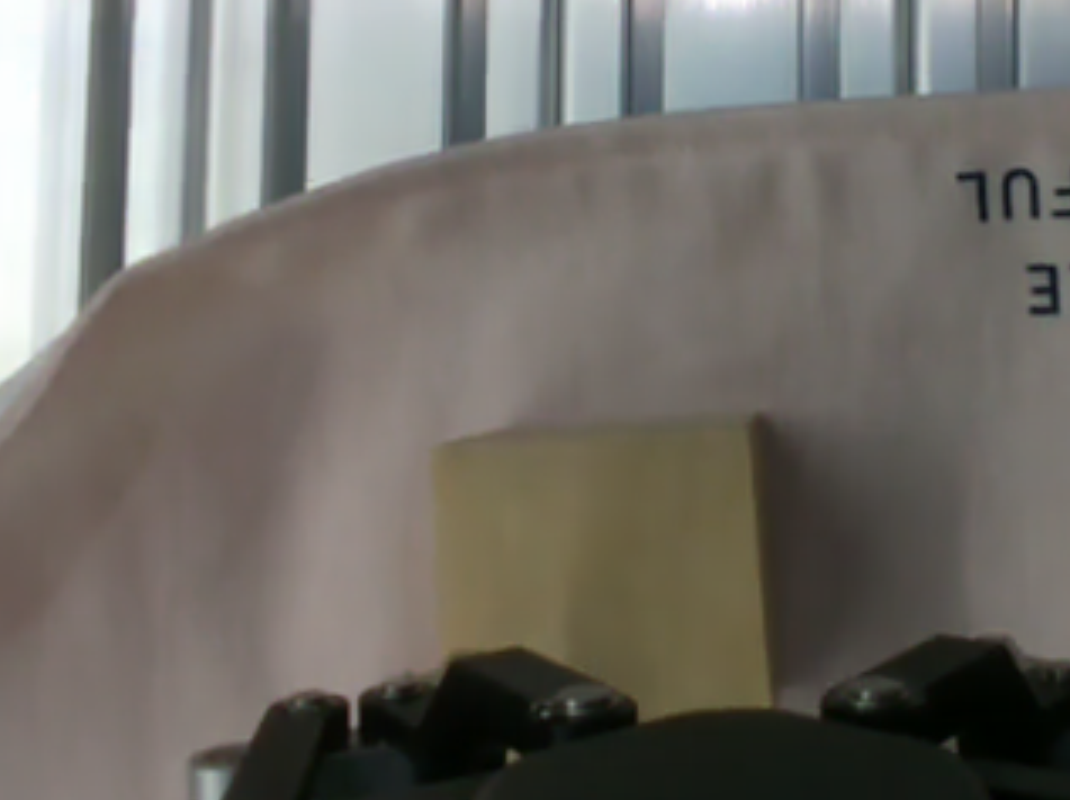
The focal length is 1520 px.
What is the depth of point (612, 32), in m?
0.34
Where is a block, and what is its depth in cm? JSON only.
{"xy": [599, 521], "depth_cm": 27.5}
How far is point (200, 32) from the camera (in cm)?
34.6
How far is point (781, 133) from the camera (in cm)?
33.1
